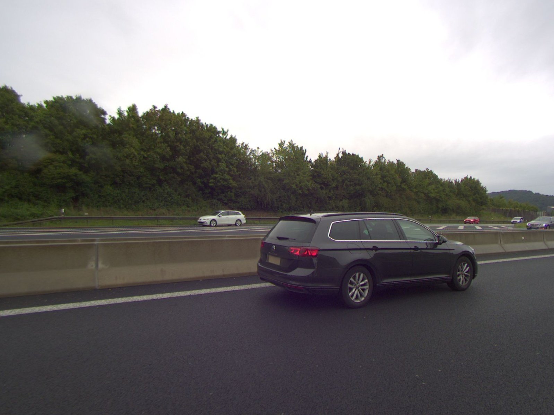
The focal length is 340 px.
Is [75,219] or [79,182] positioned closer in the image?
[75,219]

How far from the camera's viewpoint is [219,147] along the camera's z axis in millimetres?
42184

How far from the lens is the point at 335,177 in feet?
186

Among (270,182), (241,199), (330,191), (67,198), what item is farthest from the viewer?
(330,191)

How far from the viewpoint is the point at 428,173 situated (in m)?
77.5

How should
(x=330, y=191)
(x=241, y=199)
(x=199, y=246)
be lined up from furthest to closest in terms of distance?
(x=330, y=191) > (x=241, y=199) > (x=199, y=246)

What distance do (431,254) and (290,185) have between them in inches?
1701

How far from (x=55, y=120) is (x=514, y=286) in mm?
43658

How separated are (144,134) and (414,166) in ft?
196

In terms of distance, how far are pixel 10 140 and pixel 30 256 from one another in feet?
110

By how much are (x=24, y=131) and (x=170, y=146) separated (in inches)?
573

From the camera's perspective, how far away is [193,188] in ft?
133

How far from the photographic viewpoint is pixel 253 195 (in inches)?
1779

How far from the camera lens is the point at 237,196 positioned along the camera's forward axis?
4354 cm

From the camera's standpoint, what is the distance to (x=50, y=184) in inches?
1214

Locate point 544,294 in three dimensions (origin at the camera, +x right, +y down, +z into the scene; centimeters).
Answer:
(489, 152, 634)

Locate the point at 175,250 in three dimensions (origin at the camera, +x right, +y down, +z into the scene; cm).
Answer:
(-209, 85, 698)

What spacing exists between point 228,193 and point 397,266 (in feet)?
123

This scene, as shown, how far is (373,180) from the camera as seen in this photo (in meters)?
60.9

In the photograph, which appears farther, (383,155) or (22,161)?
(383,155)

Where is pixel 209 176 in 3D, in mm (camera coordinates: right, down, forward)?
(-8218, -3616, 41245)

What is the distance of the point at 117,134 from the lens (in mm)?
40163

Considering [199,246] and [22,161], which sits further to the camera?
[22,161]
